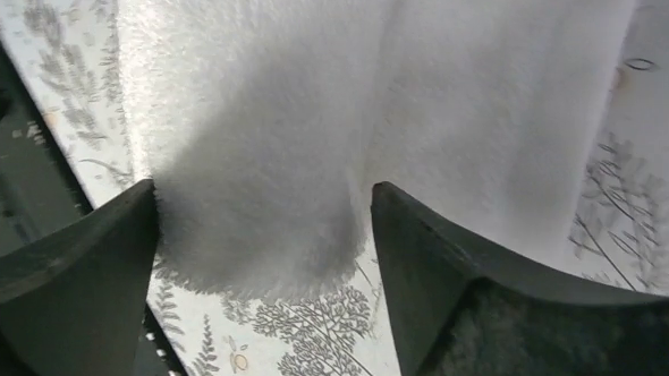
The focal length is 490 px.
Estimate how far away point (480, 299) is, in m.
0.073
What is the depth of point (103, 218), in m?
0.110
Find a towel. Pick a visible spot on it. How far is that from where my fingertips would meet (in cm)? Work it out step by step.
Where the fingertips would meet: pixel (265, 190), depth ~ 14.9 cm
Towel: pixel (375, 1), depth ~ 14.0 cm
Forward = object depth - fingertip depth = 14.0 - 14.9 = -0.9 cm
Right of the fingertips ~ 3.1 cm
Down from the fingertips ~ -5.5 cm
Total distance = sqrt(forward**2 + right**2 + down**2) = sqrt((-0.9)**2 + 3.1**2 + (-5.5)**2) = 6.4 cm
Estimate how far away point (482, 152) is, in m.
0.164
